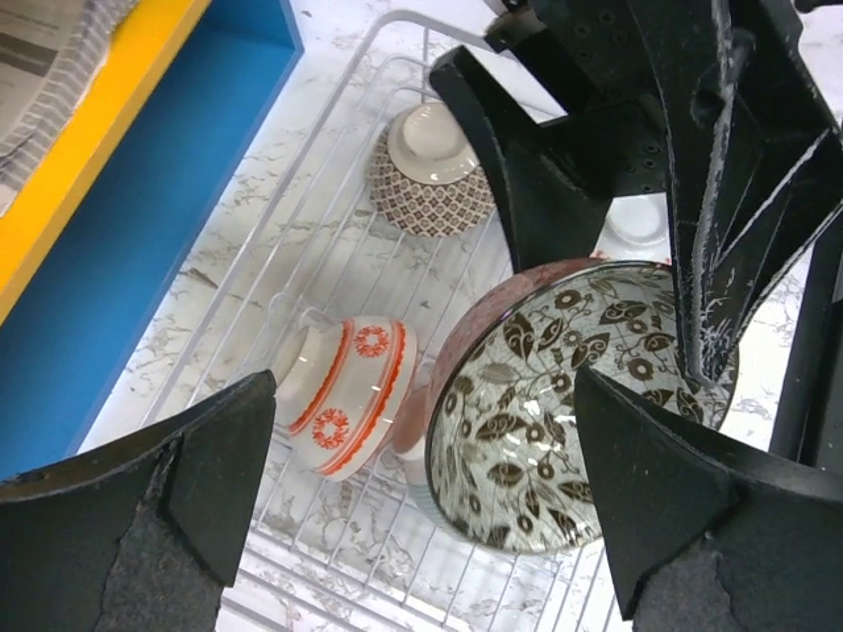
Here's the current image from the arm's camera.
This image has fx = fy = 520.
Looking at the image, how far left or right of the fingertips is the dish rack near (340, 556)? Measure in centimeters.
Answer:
Left by 6.5 centimeters
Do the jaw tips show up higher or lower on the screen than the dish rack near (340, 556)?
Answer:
Higher
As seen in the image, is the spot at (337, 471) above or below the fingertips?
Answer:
Below
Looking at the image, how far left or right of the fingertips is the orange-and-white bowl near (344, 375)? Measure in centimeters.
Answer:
Left by 4.7 centimeters
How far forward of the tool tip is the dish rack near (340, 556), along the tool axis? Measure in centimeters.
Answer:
2.8 centimeters
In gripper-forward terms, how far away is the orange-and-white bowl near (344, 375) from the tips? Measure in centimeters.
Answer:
8.2 centimeters
